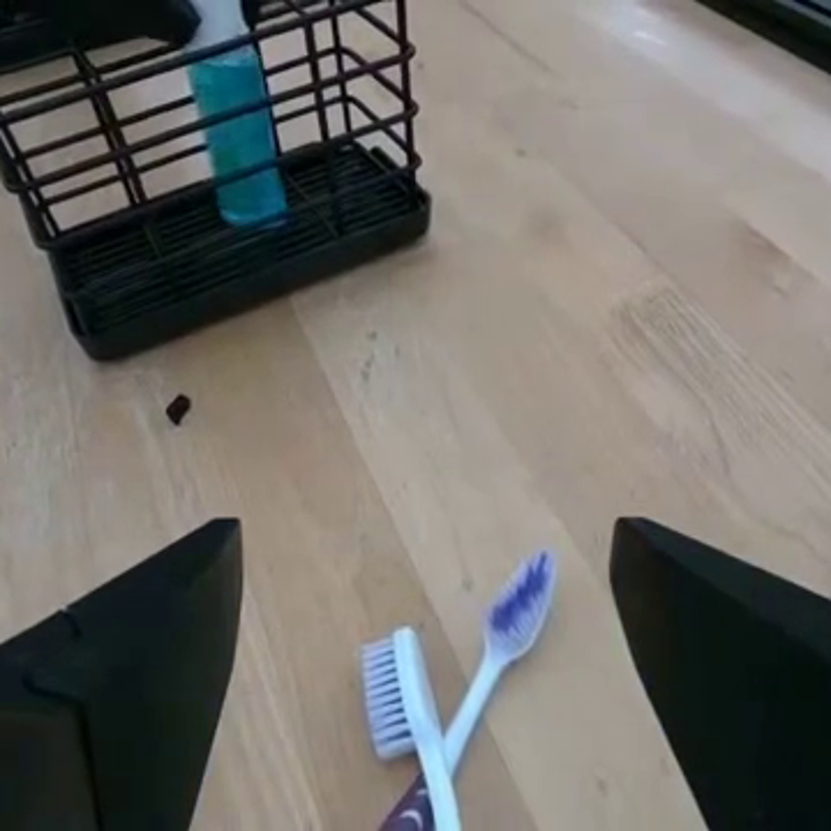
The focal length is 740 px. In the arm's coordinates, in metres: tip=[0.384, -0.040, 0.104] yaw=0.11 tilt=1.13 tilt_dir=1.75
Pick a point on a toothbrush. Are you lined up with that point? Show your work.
Toothbrush: pixel (393, 670)
Where the gripper would land if lowered straight down: (457, 771)
Offset right in the image: about -0.014 m
Offset up in the image: about 0.025 m
Image right, in the arm's axes = (cos(yaw), sin(yaw)) = (cos(0.11), sin(0.11)) = (0.994, 0.110)
Image up, in the arm's axes = (-sin(yaw), cos(yaw)) = (-0.110, 0.994)
Move = offset right * image right + offset up * image up = -0.014 * (0.994, 0.110) + 0.025 * (-0.110, 0.994) = (-0.017, 0.023) m
Target = tip + move = (0.384, -0.040) + (-0.017, 0.023) = (0.367, -0.017) m
Length of the move = sqrt((-0.017)^2 + 0.023^2) = 0.029 m
Lined up (within 0.02 m)? 0.029 >= 0.02, so no
